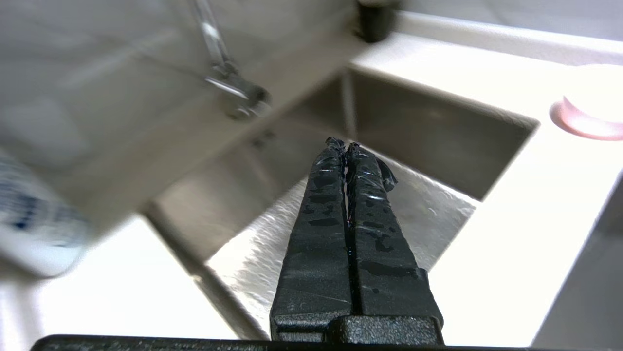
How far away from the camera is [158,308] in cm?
37.3

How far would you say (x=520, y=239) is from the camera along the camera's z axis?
0.353 metres

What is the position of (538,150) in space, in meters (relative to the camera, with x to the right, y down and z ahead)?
(0.301, -0.039, 0.429)

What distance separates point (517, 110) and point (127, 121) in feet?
2.064

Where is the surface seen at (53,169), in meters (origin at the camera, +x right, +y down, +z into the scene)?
(-0.411, -0.014, 0.490)

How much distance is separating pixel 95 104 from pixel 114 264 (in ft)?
0.815

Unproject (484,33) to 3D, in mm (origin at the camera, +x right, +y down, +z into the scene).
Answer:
(318, -275, 598)

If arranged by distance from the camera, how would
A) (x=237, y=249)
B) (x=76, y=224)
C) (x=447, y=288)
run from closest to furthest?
(x=447, y=288) → (x=76, y=224) → (x=237, y=249)

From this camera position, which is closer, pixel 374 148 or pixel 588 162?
pixel 588 162

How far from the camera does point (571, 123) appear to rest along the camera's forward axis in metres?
0.432

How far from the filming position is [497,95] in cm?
52.1

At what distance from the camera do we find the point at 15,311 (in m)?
0.399

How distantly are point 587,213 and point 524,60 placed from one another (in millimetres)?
340

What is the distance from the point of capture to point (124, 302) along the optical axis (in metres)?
0.385

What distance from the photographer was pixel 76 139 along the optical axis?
49.1 cm

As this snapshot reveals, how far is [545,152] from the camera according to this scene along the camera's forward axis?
424mm

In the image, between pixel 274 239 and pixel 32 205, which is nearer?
pixel 32 205

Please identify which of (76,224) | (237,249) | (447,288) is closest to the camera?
(447,288)

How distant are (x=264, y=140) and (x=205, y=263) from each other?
278 millimetres

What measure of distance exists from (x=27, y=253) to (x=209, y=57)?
1.292 ft

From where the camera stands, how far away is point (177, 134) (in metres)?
0.577

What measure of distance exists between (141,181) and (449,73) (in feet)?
1.888

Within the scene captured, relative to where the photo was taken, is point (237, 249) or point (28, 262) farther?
point (237, 249)
